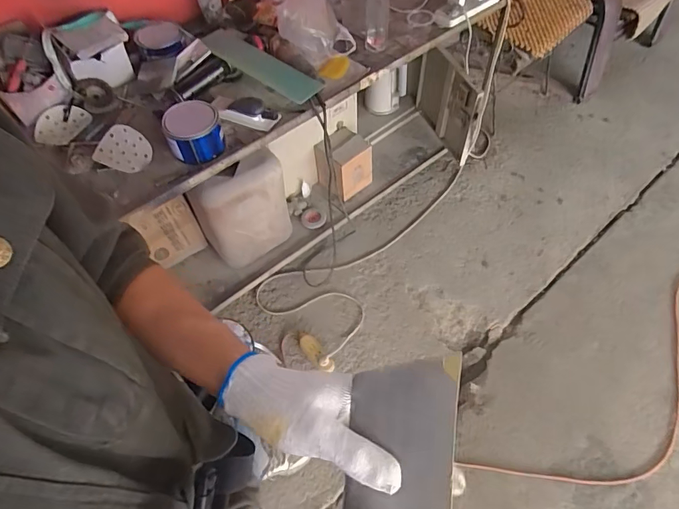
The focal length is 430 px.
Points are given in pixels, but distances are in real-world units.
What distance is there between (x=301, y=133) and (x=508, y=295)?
0.980m

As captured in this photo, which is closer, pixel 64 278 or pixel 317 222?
pixel 64 278

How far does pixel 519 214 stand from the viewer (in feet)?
5.986

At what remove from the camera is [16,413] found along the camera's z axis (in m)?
0.211

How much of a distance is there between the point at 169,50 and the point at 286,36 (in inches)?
13.03

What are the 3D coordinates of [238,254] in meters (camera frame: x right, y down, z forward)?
(-0.338, -0.001, 1.433)

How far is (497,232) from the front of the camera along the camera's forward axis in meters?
1.773

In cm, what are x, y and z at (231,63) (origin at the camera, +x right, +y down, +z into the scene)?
(-29.3, -51.9, 116.5)

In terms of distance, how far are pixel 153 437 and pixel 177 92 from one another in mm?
1069

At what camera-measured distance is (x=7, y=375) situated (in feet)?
0.688

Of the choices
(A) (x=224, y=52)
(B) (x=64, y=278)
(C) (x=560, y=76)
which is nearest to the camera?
(B) (x=64, y=278)

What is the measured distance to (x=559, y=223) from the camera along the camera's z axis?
176.4 cm

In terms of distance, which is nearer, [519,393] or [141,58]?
[141,58]

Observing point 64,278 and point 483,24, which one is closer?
point 64,278

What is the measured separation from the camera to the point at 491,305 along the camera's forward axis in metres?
1.605

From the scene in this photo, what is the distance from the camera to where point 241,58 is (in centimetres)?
117.7

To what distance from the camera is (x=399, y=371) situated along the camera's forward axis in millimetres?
299

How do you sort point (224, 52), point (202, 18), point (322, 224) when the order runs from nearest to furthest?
point (224, 52) < point (202, 18) < point (322, 224)

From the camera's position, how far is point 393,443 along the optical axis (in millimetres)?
298

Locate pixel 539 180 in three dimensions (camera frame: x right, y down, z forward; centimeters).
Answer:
(89.0, -32.9, 190.7)

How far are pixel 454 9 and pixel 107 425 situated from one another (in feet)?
4.753

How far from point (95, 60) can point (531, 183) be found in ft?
5.597

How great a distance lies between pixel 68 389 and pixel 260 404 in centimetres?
12.0
